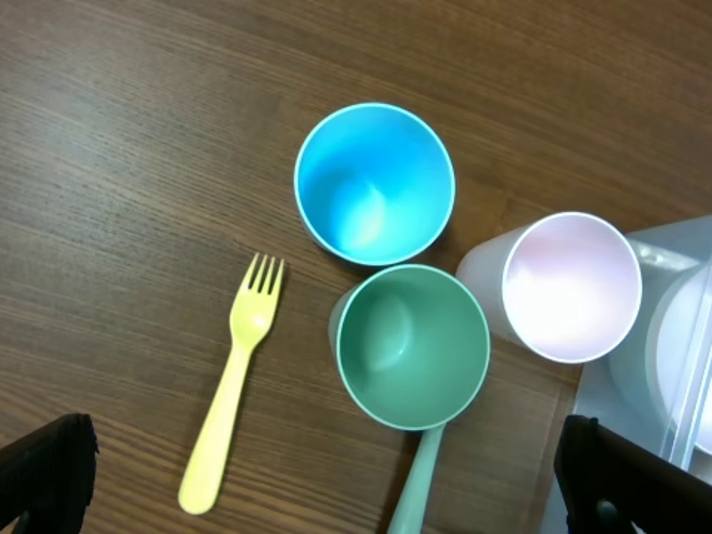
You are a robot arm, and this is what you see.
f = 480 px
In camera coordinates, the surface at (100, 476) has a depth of 0.274 m.
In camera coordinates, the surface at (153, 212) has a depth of 0.285 m.
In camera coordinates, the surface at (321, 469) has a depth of 0.301 m.
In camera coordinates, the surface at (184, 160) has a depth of 0.291 m.
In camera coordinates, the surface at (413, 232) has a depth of 0.261 m.
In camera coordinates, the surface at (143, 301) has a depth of 0.282 m.
